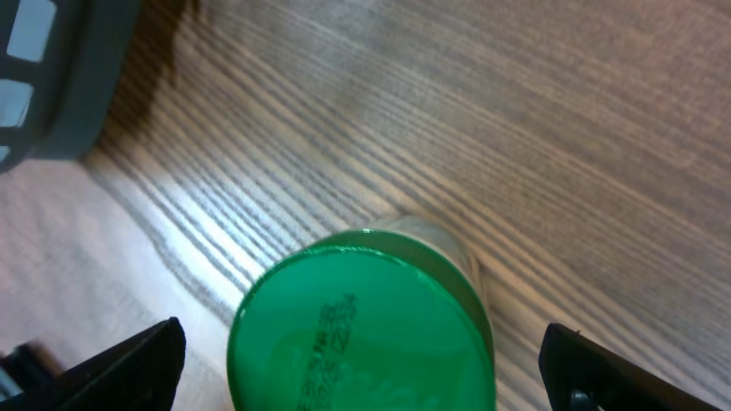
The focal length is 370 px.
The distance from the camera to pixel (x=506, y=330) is 15.5 cm.
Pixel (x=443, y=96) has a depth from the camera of 15.8 cm.
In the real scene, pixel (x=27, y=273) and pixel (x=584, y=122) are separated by 32.1 cm, point to point.
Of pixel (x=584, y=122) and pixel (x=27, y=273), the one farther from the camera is pixel (x=27, y=273).
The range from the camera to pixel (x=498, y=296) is 15.6 cm.
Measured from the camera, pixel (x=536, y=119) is 14.9 cm away.
